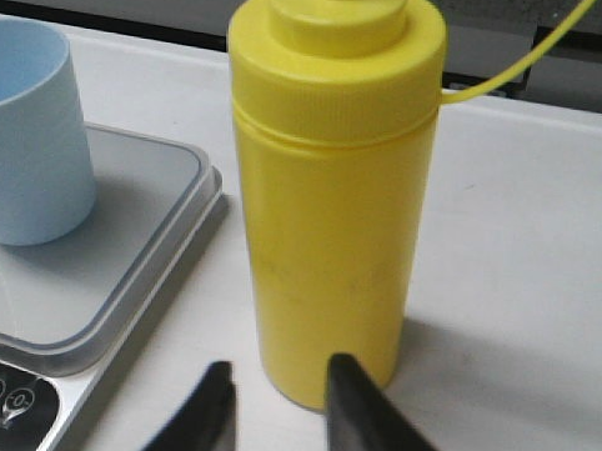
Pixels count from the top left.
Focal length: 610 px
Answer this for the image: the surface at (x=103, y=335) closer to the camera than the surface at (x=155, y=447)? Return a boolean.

false

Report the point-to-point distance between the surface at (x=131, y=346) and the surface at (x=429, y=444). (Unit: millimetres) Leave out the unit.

225

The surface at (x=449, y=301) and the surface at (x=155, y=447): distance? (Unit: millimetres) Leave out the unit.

239

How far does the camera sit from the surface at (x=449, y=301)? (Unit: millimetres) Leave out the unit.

307

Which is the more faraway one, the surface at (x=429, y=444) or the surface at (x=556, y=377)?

surface at (x=556, y=377)

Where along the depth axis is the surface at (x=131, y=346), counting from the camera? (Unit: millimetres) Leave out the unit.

286

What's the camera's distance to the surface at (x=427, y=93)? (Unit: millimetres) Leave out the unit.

166

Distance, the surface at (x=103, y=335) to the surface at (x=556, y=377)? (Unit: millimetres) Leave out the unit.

199

